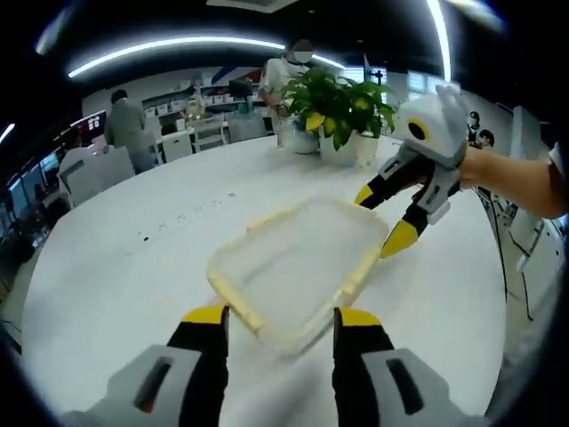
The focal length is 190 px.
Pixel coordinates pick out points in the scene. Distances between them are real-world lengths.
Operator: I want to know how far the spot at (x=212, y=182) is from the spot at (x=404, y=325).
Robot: 507 mm
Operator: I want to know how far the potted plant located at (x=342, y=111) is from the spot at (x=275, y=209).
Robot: 330 mm
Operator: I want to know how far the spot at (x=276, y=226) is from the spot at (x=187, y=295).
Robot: 139 mm
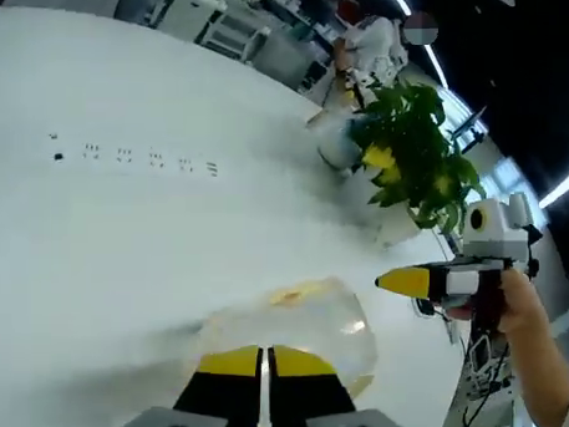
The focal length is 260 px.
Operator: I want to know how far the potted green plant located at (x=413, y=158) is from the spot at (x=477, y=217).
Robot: 247 mm
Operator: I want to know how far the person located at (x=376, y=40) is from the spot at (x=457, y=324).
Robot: 1256 mm
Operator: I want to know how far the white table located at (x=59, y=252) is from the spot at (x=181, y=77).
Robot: 479 mm
